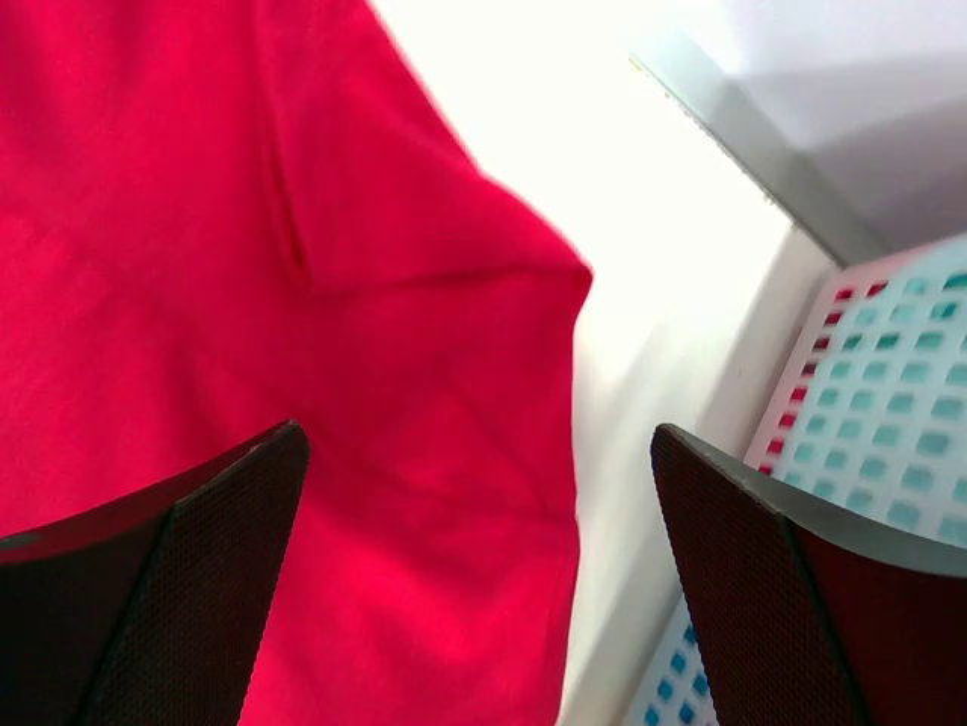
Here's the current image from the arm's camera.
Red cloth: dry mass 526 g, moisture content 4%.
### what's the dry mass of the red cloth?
The red cloth's dry mass is 526 g.

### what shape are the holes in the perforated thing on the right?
The holes are roughly square with rounded corners.

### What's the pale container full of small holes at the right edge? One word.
Basket

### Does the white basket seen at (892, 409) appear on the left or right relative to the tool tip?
Right

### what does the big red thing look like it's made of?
Soft fabric

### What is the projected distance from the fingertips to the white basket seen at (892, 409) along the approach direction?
18 millimeters

